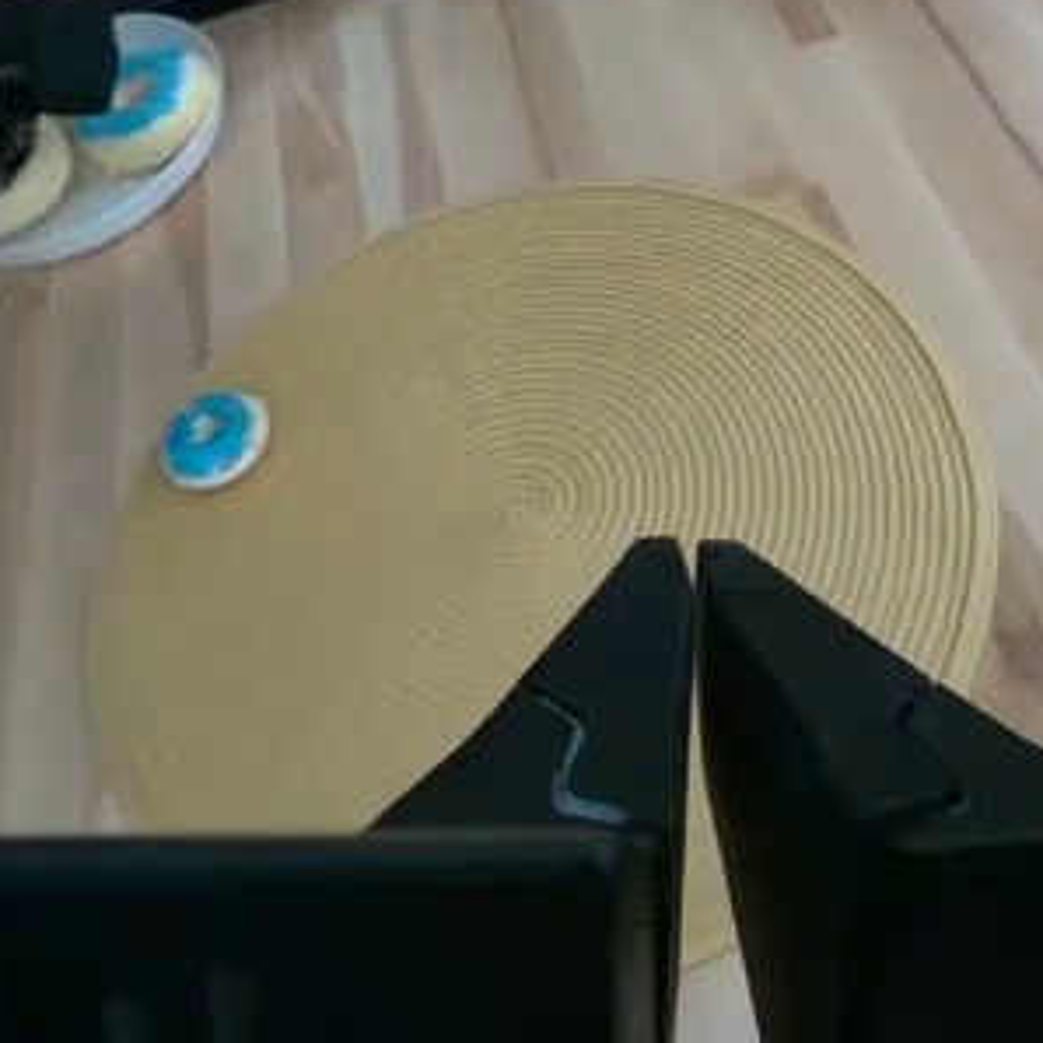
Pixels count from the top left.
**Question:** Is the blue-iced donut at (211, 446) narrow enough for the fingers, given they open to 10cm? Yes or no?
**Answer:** yes

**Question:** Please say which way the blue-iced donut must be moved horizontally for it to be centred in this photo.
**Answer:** right

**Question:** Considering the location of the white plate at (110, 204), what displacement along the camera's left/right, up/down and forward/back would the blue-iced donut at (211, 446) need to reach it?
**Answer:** 9.7cm left, 12.7cm up and 12.1cm forward

